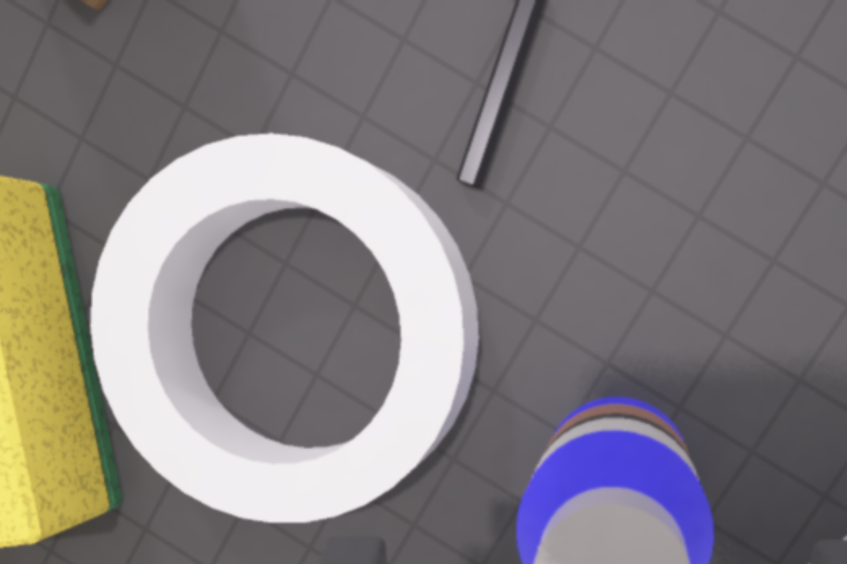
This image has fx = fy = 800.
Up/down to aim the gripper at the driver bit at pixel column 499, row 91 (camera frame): Up.
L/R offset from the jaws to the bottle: Right by 5 mm.
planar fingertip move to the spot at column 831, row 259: Right by 75 mm, then up by 5 mm.
